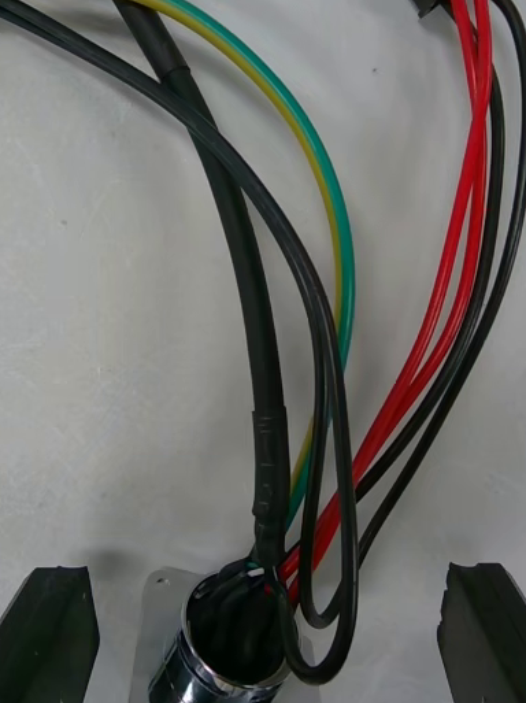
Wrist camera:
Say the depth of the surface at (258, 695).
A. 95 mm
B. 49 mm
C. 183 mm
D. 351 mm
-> A.
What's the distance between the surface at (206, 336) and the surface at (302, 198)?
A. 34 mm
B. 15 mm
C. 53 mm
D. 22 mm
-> A.
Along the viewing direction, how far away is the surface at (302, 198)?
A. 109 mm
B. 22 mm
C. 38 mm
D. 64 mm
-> A.
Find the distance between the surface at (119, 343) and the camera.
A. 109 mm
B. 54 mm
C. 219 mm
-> A.
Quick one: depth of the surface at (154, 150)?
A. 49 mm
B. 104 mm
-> B.
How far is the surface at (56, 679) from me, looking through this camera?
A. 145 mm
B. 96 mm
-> B.
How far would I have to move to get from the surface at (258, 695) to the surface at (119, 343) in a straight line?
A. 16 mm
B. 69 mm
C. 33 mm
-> B.
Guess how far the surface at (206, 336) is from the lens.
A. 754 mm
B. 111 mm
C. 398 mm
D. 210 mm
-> B.
